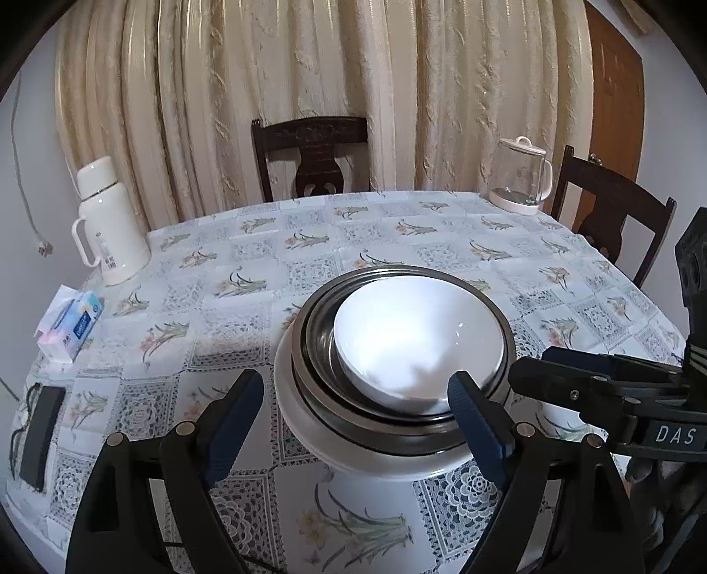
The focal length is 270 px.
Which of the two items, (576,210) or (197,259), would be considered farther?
(576,210)

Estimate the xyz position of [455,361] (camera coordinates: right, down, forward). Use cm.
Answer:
(6.8, 4.2, 17.2)

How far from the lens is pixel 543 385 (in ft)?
0.331

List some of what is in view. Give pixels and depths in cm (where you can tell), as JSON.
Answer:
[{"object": "inner white bowl", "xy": [410, 335], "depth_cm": 19.6}, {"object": "wide outer white bowl", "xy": [353, 450], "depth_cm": 15.0}, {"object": "glass kettle", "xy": [522, 176]}, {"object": "dark wooden chair", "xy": [309, 132], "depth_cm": 73.1}, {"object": "table", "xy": [442, 247], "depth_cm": 43.9}, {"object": "white thermos", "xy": [110, 220]}]

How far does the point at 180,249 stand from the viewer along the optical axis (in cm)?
46.8

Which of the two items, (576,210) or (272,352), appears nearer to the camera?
(272,352)

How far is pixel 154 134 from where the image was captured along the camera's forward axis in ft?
1.834

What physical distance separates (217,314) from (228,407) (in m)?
0.271

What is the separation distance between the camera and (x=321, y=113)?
720mm

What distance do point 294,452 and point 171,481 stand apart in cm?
16.1

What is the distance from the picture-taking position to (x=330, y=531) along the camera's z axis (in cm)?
13.8

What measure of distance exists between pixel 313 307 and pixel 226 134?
824 mm

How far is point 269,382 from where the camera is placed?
242 mm

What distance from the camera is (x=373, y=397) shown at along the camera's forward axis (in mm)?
144

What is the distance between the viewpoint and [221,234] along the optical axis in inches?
19.89

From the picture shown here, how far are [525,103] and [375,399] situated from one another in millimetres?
1214

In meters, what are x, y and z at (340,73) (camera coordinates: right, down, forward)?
(-0.044, -0.720, 0.646)

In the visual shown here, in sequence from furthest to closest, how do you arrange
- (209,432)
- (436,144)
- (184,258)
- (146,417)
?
(436,144) > (184,258) > (146,417) > (209,432)
